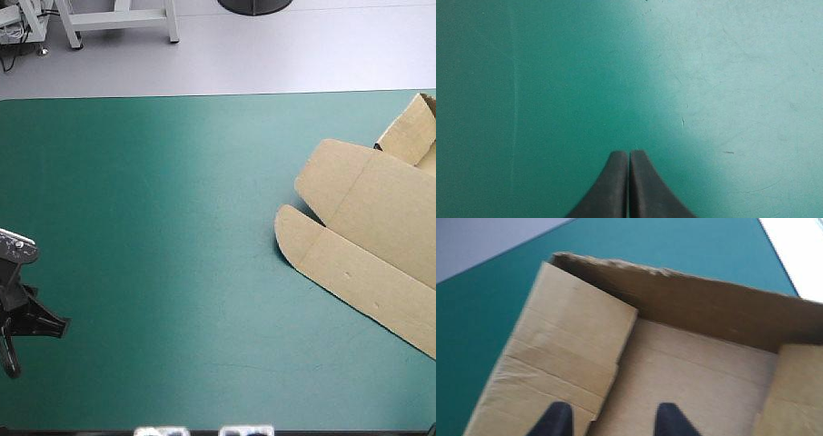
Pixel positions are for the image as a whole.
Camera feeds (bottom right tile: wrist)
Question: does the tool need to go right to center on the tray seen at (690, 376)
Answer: yes

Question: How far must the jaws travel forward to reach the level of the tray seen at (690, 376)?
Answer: The tray seen at (690, 376) is 244 millimeters ahead.

